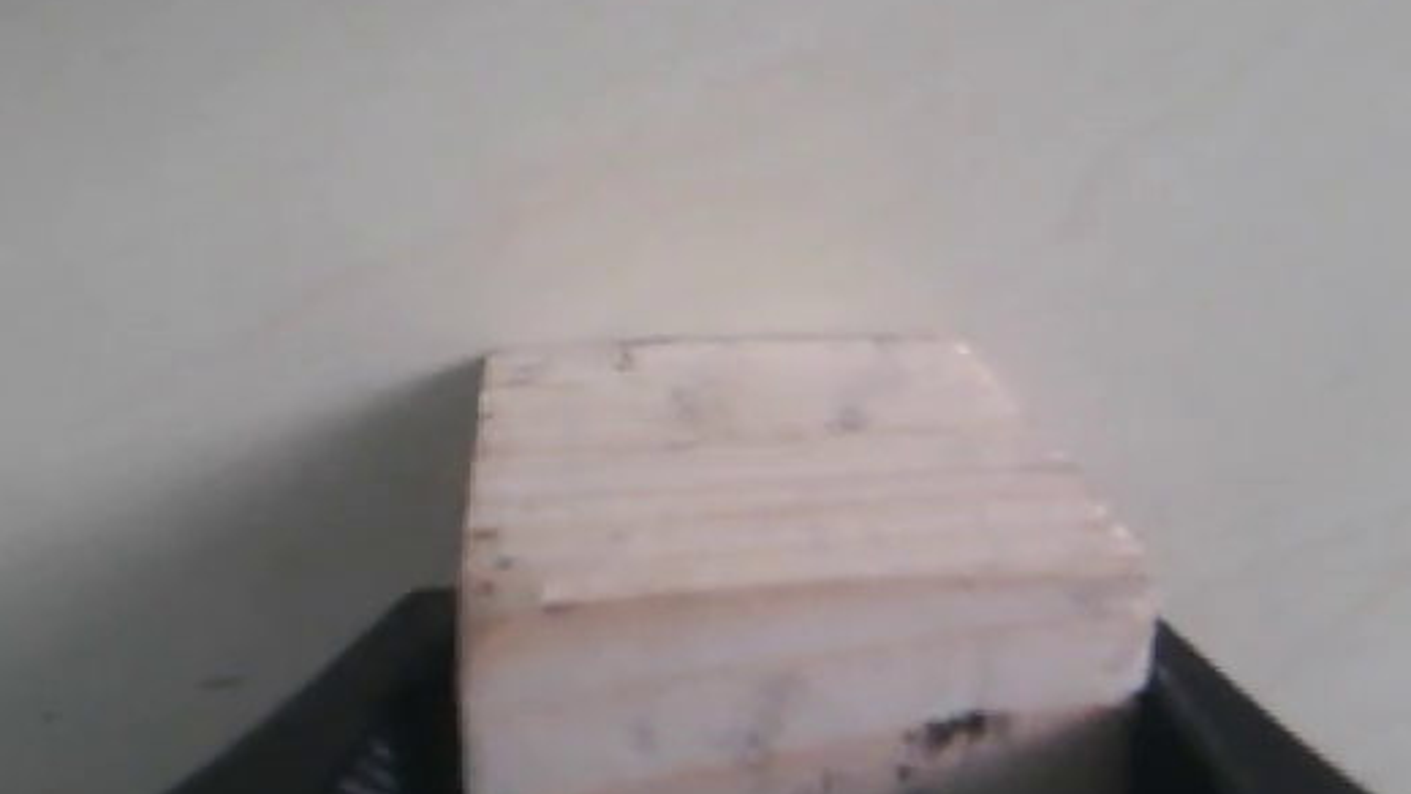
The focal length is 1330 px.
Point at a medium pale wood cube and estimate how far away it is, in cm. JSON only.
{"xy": [795, 645], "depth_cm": 9.3}
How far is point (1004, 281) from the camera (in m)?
0.140
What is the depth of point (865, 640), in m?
0.094
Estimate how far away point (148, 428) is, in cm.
13.0
